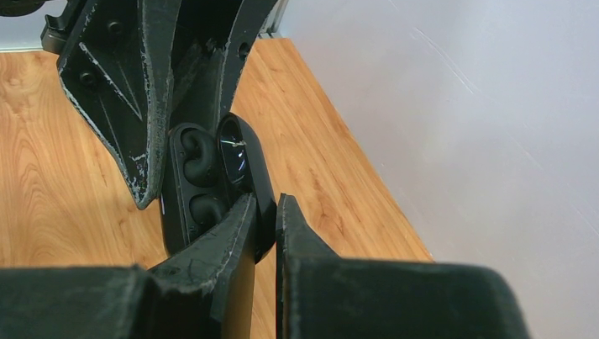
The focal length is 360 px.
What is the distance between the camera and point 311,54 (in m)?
0.776

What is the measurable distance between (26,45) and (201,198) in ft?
2.140

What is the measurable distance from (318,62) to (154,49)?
65.6 centimetres

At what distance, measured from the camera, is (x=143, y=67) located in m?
0.138

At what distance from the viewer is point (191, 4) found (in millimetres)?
164

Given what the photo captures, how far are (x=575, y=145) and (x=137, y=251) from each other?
54.2 cm

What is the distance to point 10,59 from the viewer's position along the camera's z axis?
53.4 cm

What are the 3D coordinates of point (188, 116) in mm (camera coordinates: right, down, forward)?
(-53, -25, 167)

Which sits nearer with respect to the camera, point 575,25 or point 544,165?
point 575,25

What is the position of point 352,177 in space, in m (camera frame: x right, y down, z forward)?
(0.095, 0.013, 0.665)

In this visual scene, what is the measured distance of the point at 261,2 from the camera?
0.567 feet

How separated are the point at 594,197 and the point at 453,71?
0.229m

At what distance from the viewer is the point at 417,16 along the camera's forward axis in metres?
0.551

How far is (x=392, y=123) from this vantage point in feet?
2.090

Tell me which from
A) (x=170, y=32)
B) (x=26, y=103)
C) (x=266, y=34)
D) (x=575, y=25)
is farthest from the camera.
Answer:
(x=266, y=34)

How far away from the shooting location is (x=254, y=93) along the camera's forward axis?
2.264ft

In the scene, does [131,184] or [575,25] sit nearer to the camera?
[131,184]

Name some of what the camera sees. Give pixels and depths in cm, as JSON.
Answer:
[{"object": "lid", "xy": [244, 158], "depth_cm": 14.4}]
